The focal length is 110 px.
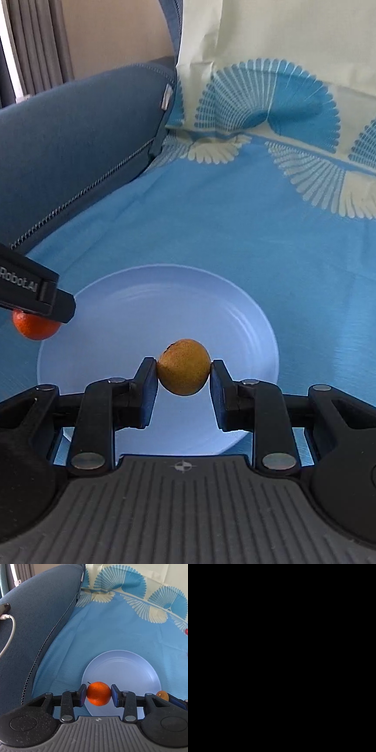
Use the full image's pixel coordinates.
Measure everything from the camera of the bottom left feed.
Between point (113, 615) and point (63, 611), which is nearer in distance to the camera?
point (63, 611)

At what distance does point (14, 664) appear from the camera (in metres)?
0.16

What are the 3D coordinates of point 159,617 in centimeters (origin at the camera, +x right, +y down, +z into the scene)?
(30.5, -19.5, 41.2)

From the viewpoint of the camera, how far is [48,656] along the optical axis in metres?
0.27

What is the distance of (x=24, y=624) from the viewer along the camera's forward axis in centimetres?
17.4

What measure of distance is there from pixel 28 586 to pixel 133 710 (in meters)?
0.34

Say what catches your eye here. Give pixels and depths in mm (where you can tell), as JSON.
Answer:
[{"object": "orange tangerine", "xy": [98, 693], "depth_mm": 127}, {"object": "dark blue cushion", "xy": [37, 622], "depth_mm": 209}, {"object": "white cable", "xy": [8, 639]}, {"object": "pale blue plate", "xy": [121, 665], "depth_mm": 267}]

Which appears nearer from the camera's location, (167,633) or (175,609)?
(167,633)

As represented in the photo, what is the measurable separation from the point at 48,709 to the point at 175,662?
391mm

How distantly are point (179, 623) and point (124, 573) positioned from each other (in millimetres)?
383

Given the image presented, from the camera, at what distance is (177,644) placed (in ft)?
1.12

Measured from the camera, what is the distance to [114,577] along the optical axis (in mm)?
382

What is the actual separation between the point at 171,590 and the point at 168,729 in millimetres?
612

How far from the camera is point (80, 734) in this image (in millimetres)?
46

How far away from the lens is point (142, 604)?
0.42 m

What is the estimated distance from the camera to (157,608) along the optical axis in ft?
1.43

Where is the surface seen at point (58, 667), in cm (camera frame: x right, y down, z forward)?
(-9.1, 2.4, 26.1)

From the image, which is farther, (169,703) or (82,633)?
(82,633)
